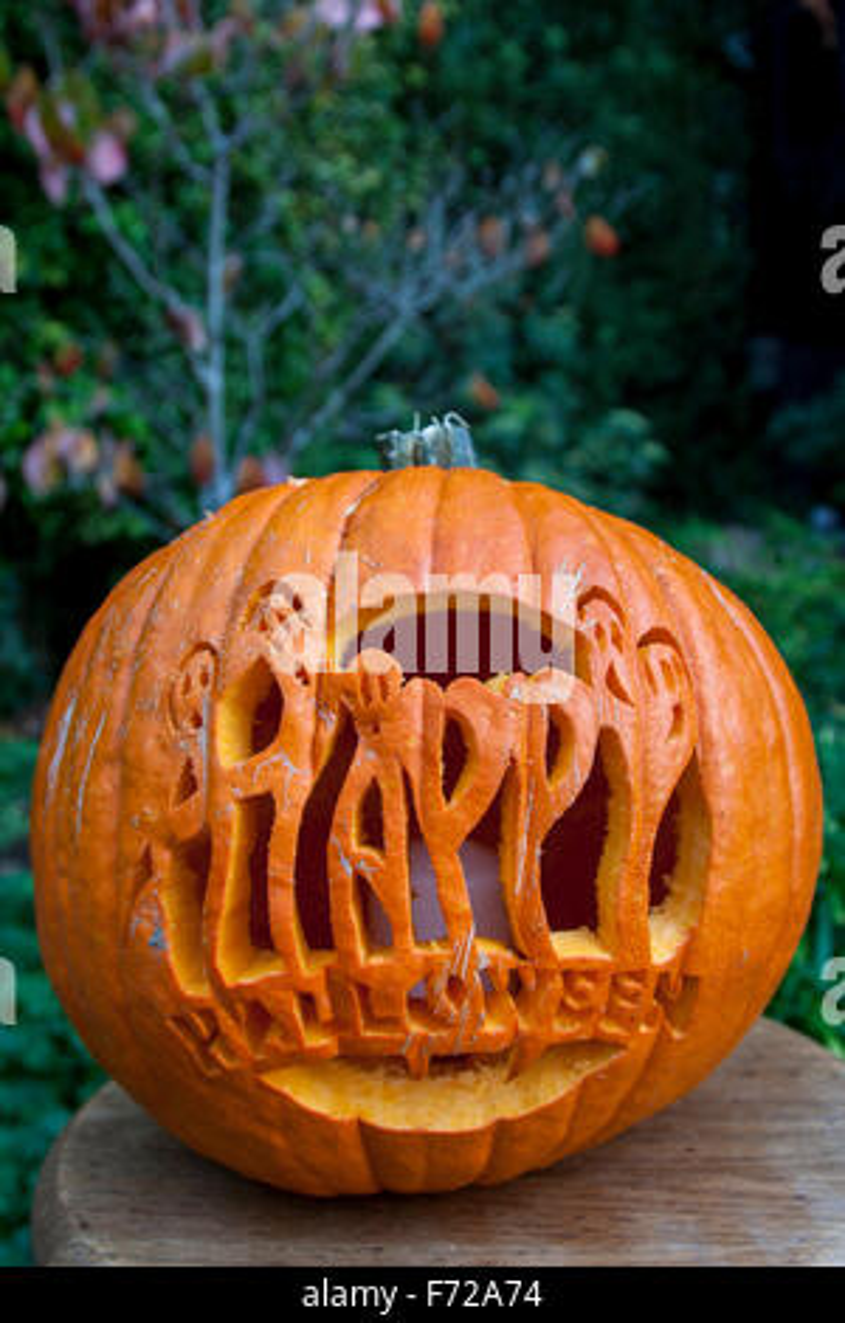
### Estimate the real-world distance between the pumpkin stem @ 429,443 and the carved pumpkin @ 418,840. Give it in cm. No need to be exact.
Looks like 20 centimetres.

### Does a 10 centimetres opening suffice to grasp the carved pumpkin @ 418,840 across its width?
no

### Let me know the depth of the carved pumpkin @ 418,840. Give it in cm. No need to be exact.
Its depth is about 69 centimetres.

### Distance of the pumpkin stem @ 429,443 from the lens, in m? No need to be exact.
That's 0.77 metres.

